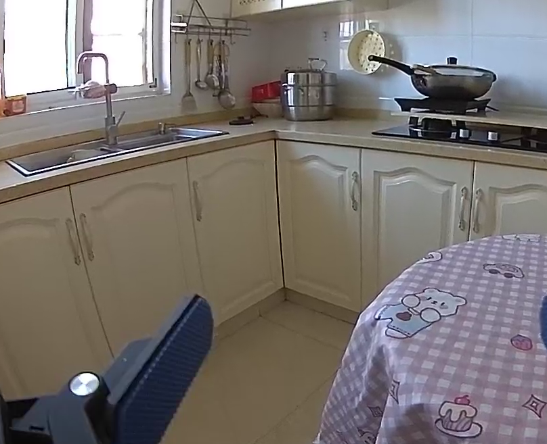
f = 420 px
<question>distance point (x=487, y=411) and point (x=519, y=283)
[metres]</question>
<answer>They're about 0.284 m apart.</answer>
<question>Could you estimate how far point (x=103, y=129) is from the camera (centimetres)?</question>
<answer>The depth is 165.5 cm.</answer>
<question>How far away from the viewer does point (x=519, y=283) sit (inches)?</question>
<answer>It's roughly 21.2 in from the lens.</answer>
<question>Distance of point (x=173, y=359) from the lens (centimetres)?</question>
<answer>10.5 cm, roughly.</answer>
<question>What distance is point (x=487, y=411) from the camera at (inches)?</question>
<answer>Maybe 12.9 in.</answer>
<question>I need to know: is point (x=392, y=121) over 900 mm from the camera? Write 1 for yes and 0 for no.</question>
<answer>1</answer>
